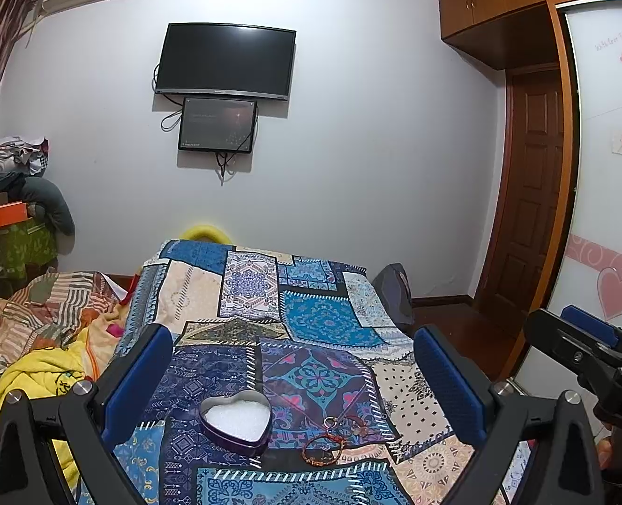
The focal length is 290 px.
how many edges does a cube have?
12 edges

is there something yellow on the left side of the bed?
Yes, there's a yellow cloth on the left.

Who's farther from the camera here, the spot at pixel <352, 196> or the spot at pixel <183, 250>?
The spot at pixel <352, 196>.

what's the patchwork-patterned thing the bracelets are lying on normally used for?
covering a bed

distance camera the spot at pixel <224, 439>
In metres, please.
0.289 metres.

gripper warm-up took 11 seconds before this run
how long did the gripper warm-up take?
It took 11 seconds.

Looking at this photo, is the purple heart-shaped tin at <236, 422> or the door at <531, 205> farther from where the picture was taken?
The door.

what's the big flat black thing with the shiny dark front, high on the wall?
a TV

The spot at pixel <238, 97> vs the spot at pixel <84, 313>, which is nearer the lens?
The spot at pixel <84, 313>.

